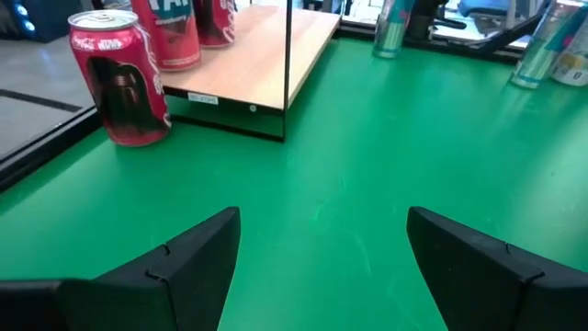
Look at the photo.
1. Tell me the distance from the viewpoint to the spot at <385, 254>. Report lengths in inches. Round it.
approx. 10 in
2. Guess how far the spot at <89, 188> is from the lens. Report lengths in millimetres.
approx. 272 mm
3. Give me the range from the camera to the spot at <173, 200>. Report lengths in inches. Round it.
approx. 11 in
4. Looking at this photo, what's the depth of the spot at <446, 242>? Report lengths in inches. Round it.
approx. 3 in
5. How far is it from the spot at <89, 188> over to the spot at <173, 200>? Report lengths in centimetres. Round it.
approx. 8 cm
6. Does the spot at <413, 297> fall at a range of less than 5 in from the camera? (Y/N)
N
